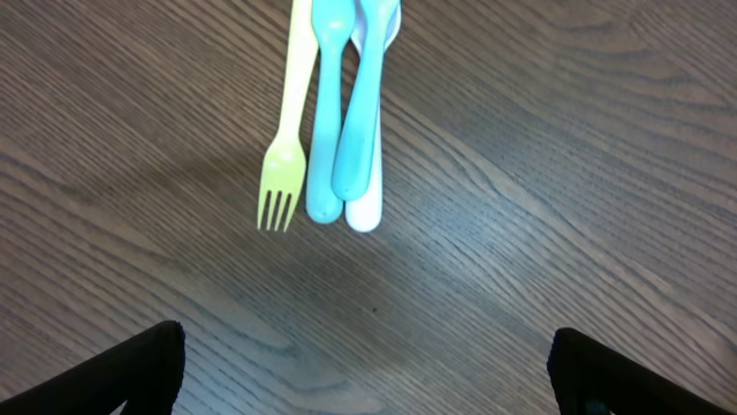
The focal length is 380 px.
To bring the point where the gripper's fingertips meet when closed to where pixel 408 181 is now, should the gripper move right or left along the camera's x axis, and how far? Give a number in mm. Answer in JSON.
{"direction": "right", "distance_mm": 25}

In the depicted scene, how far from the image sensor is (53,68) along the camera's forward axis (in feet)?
0.74

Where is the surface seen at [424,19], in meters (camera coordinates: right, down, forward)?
(0.035, -0.120, 0.236)

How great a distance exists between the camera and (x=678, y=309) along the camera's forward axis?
0.778 ft

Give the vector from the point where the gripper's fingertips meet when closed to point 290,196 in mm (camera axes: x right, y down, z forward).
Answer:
(-47, -41, 133)

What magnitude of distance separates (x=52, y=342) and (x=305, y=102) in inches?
8.29

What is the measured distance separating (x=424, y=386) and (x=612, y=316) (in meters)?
0.13

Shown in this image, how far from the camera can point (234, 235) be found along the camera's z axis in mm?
228

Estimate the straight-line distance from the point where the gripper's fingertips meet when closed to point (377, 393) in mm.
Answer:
156

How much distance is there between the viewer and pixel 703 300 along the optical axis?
23.8cm

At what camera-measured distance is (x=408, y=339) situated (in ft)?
0.76

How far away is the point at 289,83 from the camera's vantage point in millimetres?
224

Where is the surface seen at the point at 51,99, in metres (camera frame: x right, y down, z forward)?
(-0.194, -0.067, 0.226)

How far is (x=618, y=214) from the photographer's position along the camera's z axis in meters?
0.24

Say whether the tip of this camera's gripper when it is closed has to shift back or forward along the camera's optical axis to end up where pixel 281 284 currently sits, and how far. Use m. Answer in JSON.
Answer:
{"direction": "forward", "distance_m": 0.133}

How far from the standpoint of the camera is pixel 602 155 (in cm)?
23.8

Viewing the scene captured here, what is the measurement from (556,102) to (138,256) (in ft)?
0.91

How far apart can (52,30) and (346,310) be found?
248 mm

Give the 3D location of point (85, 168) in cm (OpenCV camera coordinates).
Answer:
(-17.3, -2.5, 22.5)

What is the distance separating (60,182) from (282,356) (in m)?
0.17

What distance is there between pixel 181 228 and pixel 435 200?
0.16 meters

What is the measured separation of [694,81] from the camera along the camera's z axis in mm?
241
